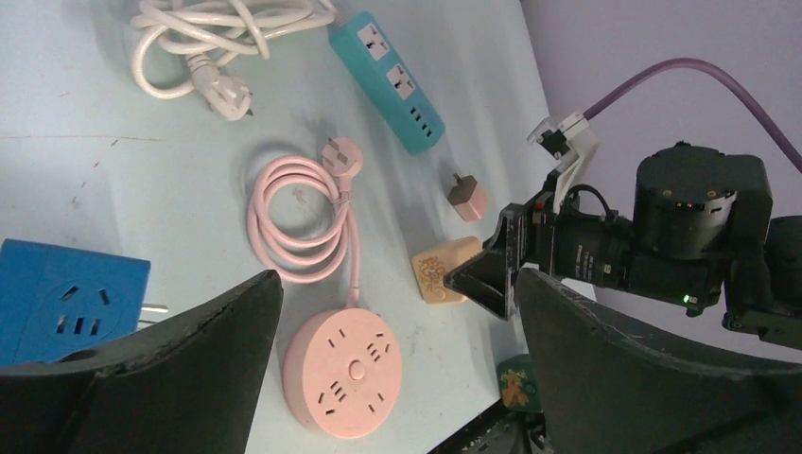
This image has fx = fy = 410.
### Determine where the teal power strip lies with respect to the gripper's fingertips, reporting x, y, z in millimeters with camera axes x right, y down, z forward.
[-42, -207, 265]

### In millimeters, how far is the socket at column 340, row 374 from the fingertips along x, y and z, given camera axes x right, y down, z forward? Positive values mean it lies in that axis's positive direction from the fingertips.
[-47, 96, 168]

